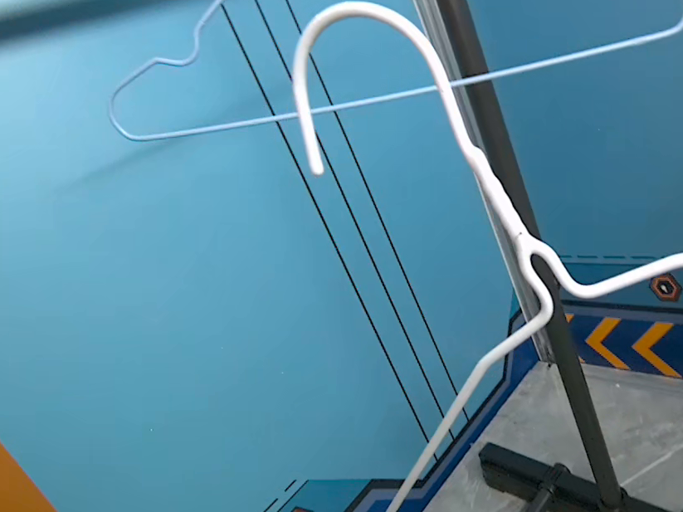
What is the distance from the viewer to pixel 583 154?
26.67 inches

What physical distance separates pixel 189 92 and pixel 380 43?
246 mm

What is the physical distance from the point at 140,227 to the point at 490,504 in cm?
48.0

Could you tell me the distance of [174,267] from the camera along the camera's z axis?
0.579 meters

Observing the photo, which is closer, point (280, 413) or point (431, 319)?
point (280, 413)

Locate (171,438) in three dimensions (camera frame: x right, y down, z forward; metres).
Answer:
(-0.142, 0.155, 0.579)

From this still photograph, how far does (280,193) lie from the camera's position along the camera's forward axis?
63.5cm

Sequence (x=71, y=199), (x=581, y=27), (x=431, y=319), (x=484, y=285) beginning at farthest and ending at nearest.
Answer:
(x=484, y=285)
(x=431, y=319)
(x=581, y=27)
(x=71, y=199)

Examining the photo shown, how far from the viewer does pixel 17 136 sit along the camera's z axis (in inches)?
20.23

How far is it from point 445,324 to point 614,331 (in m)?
0.270

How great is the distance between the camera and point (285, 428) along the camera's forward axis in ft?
2.106

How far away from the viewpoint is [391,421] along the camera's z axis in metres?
0.722

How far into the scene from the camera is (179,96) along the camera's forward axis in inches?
22.78

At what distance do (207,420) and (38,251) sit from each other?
200 mm

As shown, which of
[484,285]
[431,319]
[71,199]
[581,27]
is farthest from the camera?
[484,285]

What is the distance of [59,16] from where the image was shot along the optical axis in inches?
20.73

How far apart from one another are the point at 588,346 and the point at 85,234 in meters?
0.690

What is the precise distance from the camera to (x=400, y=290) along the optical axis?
72.9 cm

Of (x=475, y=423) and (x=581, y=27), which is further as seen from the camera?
(x=475, y=423)

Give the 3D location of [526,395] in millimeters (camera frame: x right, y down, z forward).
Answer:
(280, 198, 805)

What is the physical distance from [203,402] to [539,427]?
0.428 metres

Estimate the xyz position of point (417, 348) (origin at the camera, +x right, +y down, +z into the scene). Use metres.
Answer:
(0.106, 0.114, 0.746)
